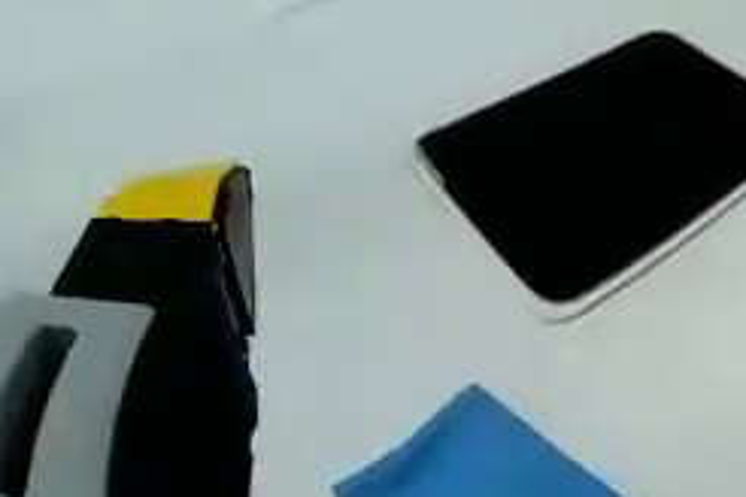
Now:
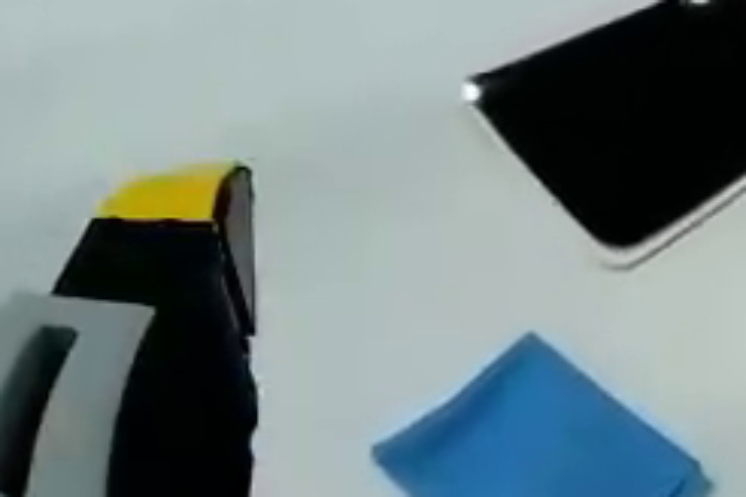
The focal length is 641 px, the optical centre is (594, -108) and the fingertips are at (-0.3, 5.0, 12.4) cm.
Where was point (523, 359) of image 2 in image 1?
[466, 407]
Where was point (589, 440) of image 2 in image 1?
[529, 483]
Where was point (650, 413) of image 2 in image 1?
[587, 459]
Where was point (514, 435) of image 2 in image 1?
[459, 478]
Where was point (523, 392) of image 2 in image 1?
[466, 438]
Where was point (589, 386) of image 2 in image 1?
[529, 433]
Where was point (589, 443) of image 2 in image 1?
[529, 486]
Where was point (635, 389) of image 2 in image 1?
[573, 437]
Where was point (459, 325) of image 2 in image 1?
[409, 372]
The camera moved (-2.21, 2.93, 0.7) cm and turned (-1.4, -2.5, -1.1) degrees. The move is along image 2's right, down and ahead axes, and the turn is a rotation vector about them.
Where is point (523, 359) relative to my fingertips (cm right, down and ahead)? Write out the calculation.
In image 1: (466, 407)
Lens distortion: too large to triangulate
Estimated depth ≈ 21.3 cm
Right of the camera ≈ -3.0 cm
Down from the camera ≈ 19.4 cm
Offset = (right, down, depth) − fingertips = (-3.0, 19.4, 21.3) − (-0.3, 5.0, 12.4) = (-2.7, 14.4, 8.9) cm
Is that point where the fingertips would close? no
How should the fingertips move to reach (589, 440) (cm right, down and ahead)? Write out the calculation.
In image 1: (529, 483)
Lens distortion: too large to triangulate
Estimated depth ≈ 17.9 cm
Right of the camera ≈ -0.2 cm
Down from the camera ≈ 21.1 cm
Offset = (right, down, depth) − fingertips = (-0.2, 21.1, 17.9) − (-0.3, 5.0, 12.4) = (0.1, 16.1, 5.5) cm
Is that point where the fingertips would close? no
